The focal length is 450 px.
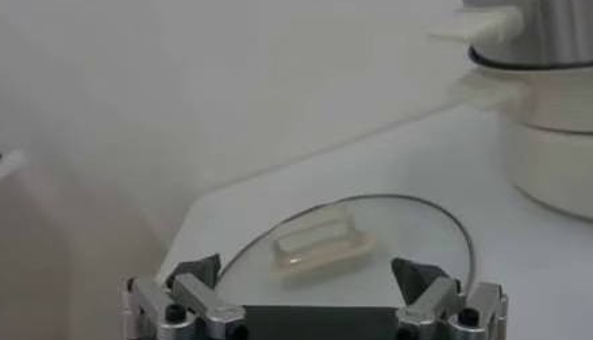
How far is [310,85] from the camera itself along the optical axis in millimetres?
718

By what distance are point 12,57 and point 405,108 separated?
0.653 metres

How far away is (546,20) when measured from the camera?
1.045ft

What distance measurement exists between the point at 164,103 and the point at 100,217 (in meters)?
0.269

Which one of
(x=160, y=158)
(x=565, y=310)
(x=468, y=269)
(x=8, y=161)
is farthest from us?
(x=160, y=158)

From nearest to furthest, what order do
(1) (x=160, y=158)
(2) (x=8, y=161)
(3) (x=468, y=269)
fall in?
(3) (x=468, y=269)
(2) (x=8, y=161)
(1) (x=160, y=158)

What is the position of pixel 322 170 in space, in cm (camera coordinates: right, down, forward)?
(4.0, 0.1, 69.6)

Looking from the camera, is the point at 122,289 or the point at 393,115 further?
the point at 122,289

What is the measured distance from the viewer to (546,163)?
0.388 meters

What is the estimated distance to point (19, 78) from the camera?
73.2cm

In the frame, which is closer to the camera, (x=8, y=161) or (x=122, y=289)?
(x=8, y=161)

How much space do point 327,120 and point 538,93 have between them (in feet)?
1.351

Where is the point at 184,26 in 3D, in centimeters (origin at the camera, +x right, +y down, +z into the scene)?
(-17.6, -22.5, 68.6)

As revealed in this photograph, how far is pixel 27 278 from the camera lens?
2.963 feet

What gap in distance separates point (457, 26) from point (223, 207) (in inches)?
18.42

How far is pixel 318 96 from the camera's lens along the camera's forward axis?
72.5 cm

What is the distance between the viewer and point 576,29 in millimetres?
306

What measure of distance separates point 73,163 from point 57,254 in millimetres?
209

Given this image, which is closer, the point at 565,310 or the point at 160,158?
the point at 565,310

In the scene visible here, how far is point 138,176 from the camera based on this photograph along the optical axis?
799 mm

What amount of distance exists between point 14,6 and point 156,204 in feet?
1.302

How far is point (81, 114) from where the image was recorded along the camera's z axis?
0.754 metres

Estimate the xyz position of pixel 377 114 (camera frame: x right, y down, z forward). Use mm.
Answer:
(133, -93, 733)
